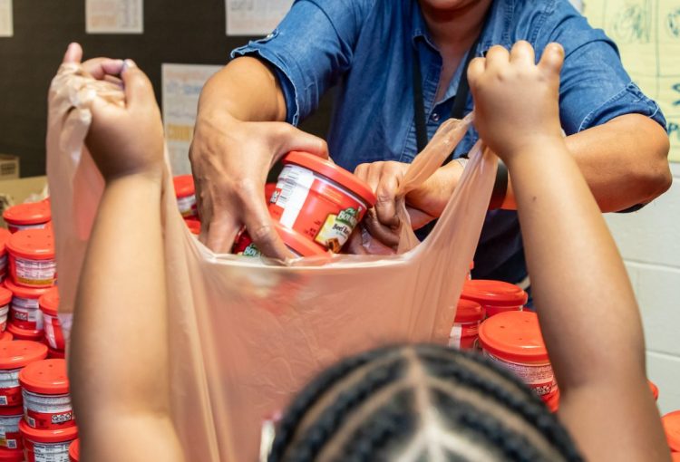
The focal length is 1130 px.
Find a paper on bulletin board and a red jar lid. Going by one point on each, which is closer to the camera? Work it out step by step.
Paper on bulletin board: at (181, 109), depth ≈ 273.4 cm
Red jar lid: at (333, 174), depth ≈ 106.3 cm
Compare the depths: 106.3 < 273.4
Closer to the camera: red jar lid
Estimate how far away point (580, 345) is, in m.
0.886
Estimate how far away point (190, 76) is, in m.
2.677
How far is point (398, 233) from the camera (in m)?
1.141
